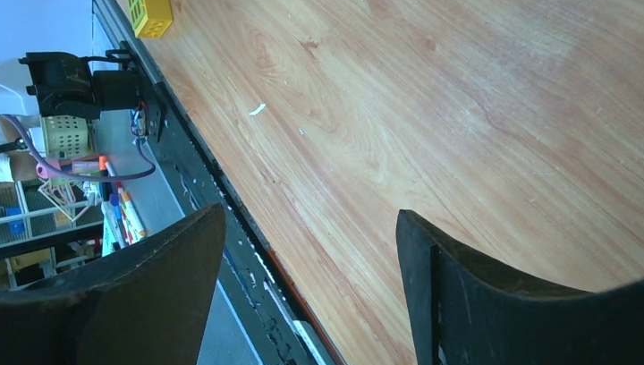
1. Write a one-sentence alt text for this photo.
Two dark gripper fingers reach over a mostly bare tabletop, with a yellow object at its far edge and pens and other clutter off to the left.
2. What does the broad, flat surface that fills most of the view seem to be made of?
It seems to be made of wood, or something with a wood-grain finish.
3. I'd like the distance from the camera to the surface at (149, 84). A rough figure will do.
586 millimetres.
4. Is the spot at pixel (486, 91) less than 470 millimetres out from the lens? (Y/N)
Y.
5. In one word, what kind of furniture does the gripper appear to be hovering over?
Table
